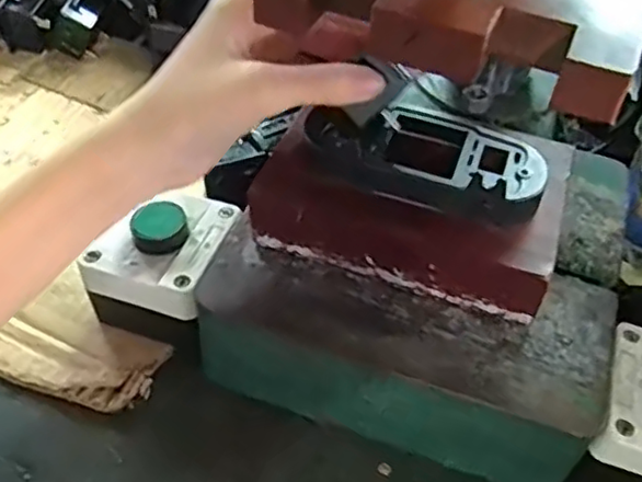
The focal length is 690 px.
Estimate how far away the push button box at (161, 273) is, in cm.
37.4
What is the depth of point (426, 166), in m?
0.318
